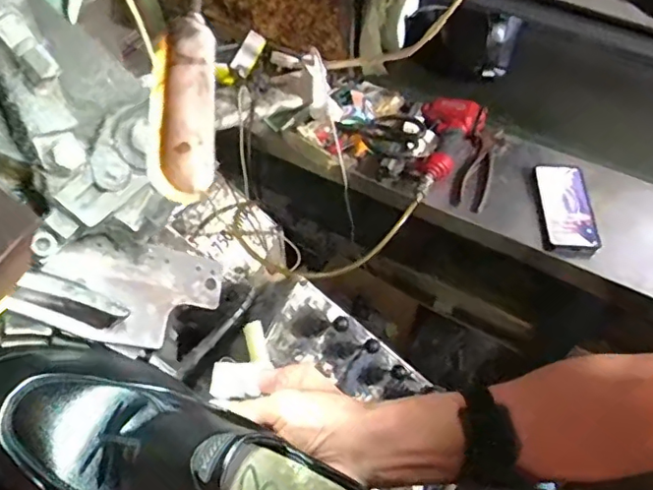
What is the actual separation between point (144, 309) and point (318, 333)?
395mm

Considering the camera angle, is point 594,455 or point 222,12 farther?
point 222,12

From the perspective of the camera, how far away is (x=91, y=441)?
365 millimetres

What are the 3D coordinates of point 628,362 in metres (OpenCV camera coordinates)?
(0.221, 0.086, 0.407)

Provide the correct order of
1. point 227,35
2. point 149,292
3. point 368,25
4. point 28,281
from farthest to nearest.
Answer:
point 227,35 → point 368,25 → point 149,292 → point 28,281

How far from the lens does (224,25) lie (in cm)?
121.8

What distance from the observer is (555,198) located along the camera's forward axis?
943mm

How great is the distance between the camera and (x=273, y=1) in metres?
1.12

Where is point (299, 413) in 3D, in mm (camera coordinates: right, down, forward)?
(-20, 125, 412)

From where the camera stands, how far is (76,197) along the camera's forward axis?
381 millimetres

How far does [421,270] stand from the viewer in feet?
5.25

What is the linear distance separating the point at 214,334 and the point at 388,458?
0.38 m

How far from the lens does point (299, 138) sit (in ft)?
3.37

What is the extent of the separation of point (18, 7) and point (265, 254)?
82.5 centimetres

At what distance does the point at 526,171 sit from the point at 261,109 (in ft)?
1.68

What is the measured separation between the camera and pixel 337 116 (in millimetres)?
1044

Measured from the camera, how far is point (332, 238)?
1.80 m

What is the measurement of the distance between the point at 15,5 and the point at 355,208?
48.09 inches

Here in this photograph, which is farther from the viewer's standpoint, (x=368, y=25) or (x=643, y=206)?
(x=368, y=25)

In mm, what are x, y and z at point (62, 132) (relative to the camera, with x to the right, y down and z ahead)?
(-179, -76, 378)

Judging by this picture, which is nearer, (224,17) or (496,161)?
(496,161)

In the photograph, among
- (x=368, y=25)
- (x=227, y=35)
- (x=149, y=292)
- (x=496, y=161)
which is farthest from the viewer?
(x=227, y=35)

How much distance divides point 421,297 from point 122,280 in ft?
4.18
